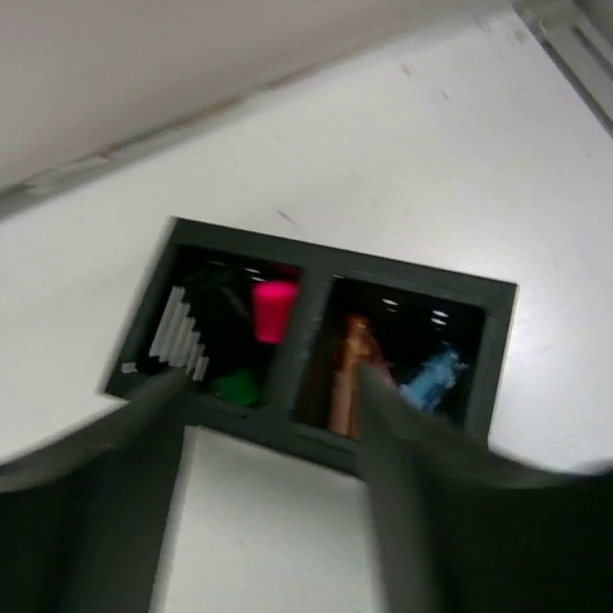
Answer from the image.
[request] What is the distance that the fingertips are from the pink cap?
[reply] 126 mm
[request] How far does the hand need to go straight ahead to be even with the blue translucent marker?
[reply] 55 mm
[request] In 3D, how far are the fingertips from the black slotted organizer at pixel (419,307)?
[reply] 130 mm
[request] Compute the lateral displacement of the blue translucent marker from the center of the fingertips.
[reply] right: 76 mm
